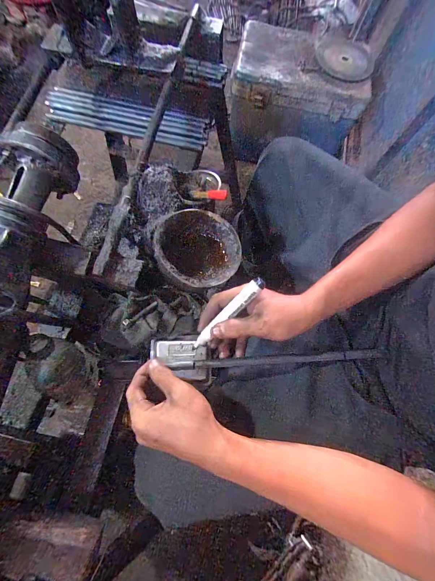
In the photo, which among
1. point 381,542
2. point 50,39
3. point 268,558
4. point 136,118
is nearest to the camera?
point 381,542

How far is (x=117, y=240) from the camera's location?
1.159 feet

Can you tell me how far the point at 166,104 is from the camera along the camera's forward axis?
19.04 inches

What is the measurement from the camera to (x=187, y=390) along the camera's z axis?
0.29m

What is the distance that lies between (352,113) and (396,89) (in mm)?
156

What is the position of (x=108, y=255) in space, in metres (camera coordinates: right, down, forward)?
(-0.145, -0.047, 0.348)

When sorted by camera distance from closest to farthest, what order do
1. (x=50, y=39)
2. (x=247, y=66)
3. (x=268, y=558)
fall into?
1. (x=50, y=39)
2. (x=268, y=558)
3. (x=247, y=66)

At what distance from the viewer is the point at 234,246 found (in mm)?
409

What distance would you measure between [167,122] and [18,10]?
0.790 ft

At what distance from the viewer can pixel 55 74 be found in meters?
0.46

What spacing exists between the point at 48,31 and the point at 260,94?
76.3 centimetres

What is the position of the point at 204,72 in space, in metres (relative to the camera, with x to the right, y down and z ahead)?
(-0.026, -0.426, 0.508)

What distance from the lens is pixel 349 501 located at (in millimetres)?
256

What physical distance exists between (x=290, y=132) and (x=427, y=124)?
0.46 meters

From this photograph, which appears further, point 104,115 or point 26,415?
point 104,115

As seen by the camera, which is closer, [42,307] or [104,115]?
[42,307]

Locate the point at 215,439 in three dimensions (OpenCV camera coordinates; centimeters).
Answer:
(-0.2, 15.3, 26.7)

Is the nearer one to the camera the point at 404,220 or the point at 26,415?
the point at 404,220

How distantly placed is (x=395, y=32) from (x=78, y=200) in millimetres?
1347

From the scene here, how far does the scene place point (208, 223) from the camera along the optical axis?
1.374 ft

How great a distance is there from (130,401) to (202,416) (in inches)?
3.48

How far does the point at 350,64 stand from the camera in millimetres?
934

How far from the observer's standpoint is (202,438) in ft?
0.86
